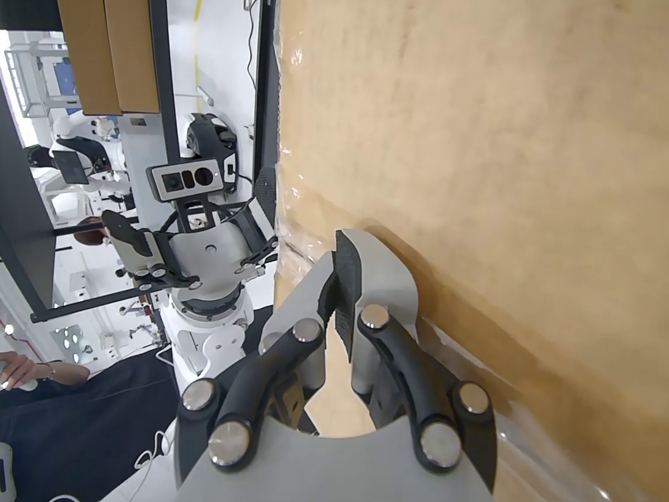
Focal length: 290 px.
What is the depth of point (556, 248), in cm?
7.9
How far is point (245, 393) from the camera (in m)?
0.065
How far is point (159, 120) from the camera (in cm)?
50.4
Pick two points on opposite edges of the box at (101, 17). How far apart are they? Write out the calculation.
Real span ≈ 12.1 cm
Opposite edges: (61, 21), (149, 13)
Apparent span = sqrt((149 - 61)^2 + (21 - 13)^2) = 88 px
